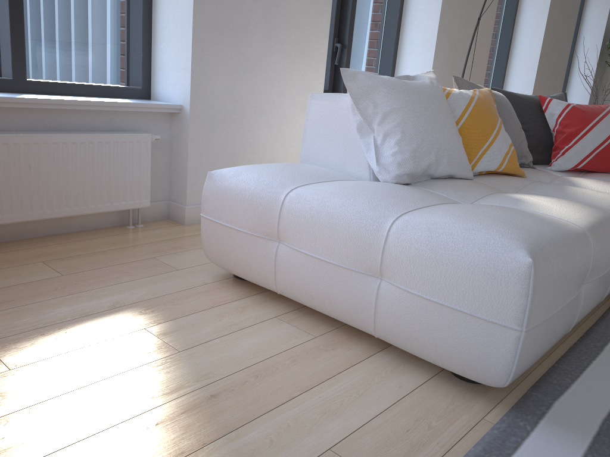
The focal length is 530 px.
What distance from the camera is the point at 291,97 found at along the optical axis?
10.1ft

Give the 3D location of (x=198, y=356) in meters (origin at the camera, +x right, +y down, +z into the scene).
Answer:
(-0.29, 0.35, 1.45)

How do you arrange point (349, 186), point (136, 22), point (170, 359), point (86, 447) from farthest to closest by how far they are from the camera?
point (136, 22) → point (349, 186) → point (170, 359) → point (86, 447)

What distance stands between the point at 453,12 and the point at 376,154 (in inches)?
110

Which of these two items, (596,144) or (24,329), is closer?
(24,329)

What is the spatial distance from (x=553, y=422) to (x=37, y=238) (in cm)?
208

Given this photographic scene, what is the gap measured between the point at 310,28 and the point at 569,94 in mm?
6081

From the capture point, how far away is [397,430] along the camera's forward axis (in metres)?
1.21

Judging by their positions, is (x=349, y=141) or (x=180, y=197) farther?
(x=180, y=197)

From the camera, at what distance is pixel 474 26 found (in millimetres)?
4515

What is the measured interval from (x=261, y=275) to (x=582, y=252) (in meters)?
1.01

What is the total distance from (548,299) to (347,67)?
9.73ft

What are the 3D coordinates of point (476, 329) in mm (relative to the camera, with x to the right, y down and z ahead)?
(426, 253, 1315)

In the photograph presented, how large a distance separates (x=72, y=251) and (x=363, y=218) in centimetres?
131

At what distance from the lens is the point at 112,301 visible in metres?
1.74

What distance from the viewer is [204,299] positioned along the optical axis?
72.3 inches

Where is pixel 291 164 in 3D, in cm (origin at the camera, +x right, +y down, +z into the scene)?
(-6, -25, 208)

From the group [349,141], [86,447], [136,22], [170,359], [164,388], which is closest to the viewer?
[86,447]

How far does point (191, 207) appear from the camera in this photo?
2715mm

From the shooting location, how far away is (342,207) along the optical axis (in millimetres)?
1596

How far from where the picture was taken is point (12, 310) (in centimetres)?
162

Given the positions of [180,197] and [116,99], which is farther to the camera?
[180,197]

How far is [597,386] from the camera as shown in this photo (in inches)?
58.0
